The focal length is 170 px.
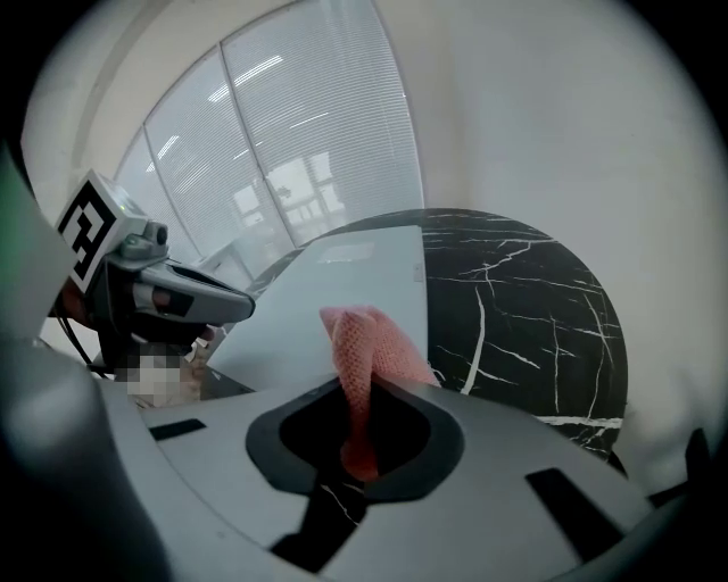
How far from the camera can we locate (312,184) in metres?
1.082

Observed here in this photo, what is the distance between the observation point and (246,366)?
0.147m

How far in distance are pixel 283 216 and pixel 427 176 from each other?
1.103 m

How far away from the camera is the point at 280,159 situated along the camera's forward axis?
0.963 metres

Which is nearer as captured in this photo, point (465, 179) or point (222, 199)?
point (465, 179)

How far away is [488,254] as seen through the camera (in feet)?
0.924

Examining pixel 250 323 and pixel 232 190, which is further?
pixel 232 190

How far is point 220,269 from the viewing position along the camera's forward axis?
1477 millimetres

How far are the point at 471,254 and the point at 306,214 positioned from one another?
123.5 cm

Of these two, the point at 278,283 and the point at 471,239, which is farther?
the point at 471,239

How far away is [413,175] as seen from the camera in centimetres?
102.6

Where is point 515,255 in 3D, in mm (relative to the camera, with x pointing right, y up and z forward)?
(287, 65, 258)

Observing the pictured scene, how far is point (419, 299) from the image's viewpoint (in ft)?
0.542

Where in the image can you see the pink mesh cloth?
(362, 354)

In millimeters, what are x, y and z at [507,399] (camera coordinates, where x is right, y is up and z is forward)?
(131, -100, 112)

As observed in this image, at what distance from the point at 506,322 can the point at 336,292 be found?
214 millimetres

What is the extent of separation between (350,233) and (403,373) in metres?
0.304

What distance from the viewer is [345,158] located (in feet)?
3.206
